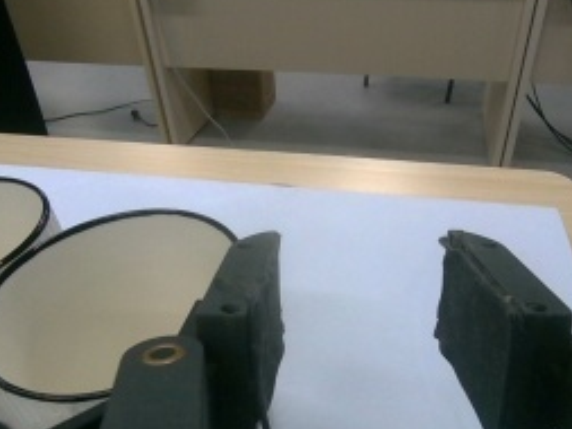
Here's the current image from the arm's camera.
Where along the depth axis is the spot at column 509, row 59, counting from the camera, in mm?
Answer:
1447
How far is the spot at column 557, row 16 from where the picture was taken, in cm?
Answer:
133.1
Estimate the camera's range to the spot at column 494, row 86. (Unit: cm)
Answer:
172.7
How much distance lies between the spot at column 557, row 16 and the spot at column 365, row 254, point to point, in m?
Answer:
1.360
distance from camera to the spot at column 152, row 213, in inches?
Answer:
7.7
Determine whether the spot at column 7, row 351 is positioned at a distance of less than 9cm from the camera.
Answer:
nope
